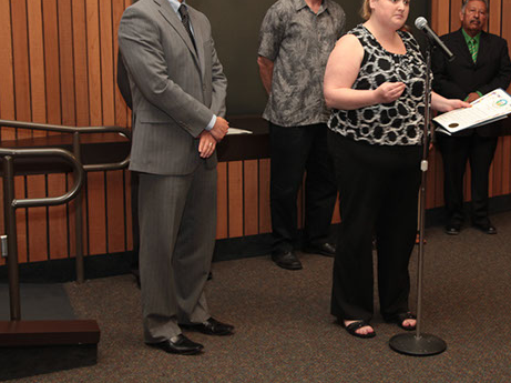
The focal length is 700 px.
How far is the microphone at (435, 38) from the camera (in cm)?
255.9
